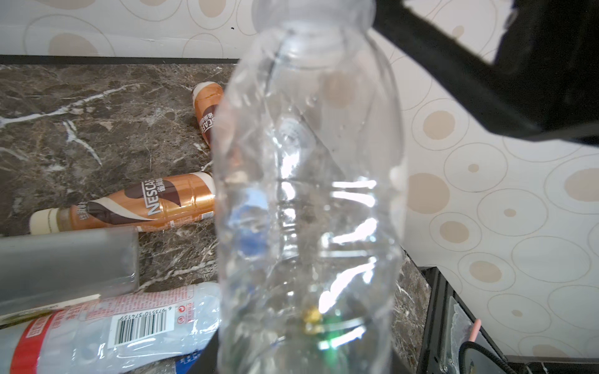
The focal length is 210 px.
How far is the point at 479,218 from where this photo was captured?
473 millimetres

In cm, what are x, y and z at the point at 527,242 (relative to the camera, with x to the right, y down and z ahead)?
(48.4, 10.9, 43.9)

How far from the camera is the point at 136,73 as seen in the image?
1.161 feet

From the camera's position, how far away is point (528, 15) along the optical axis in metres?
0.076

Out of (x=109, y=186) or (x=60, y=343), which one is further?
(x=109, y=186)

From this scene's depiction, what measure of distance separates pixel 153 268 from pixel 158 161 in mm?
142

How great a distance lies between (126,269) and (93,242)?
0.121 feet

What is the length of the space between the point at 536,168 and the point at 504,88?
0.481m

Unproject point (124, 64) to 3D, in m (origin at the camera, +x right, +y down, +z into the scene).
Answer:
(-0.288, -0.191, 0.349)

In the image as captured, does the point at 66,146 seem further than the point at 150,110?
No

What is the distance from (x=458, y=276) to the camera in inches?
21.60

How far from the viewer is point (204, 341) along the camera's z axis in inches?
7.90

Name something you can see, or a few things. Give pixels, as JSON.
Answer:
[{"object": "clear bottle", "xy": [308, 194]}]

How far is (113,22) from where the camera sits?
1.109 feet

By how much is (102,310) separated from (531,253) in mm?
712

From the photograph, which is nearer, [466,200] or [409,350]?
[409,350]

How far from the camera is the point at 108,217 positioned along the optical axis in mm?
213

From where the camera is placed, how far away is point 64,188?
0.776 feet
